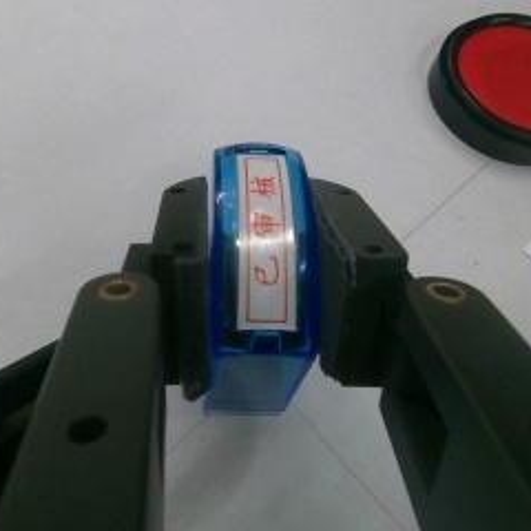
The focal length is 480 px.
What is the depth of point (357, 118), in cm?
18.9
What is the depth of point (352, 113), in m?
0.190
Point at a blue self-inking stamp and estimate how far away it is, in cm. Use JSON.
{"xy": [264, 244], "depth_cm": 9.8}
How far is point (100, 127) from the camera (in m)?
0.180
